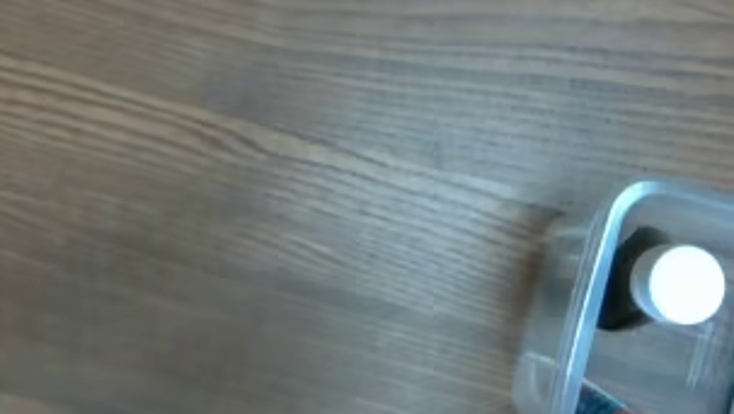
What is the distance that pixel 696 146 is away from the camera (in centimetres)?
42.0

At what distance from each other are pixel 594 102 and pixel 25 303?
30.8 centimetres

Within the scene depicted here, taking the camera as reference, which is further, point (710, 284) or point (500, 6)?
point (500, 6)

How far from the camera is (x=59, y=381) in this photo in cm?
38.8

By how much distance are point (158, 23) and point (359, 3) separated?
10.3 cm

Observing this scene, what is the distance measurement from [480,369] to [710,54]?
20.9 cm

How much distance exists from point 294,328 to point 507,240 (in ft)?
0.387

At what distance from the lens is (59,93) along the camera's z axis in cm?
39.1

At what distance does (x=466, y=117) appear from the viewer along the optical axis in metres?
0.409

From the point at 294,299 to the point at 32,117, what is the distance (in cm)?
16.0

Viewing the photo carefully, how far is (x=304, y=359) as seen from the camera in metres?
0.399

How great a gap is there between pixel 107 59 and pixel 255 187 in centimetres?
9.9

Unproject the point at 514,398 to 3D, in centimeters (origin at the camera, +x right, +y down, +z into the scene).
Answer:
(7.5, 9.7, 40.5)

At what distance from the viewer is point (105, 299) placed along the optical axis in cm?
39.1

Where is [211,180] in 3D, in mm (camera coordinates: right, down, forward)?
(-78, -14, 397)

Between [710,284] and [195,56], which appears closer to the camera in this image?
[710,284]

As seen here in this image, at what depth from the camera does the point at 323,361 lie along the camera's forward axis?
40.0 centimetres

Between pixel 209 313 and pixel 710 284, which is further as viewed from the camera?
pixel 209 313

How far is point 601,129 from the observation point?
0.416 m

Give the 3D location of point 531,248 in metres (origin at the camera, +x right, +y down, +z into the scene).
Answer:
(0.085, 0.021, 0.411)

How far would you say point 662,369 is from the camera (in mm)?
415
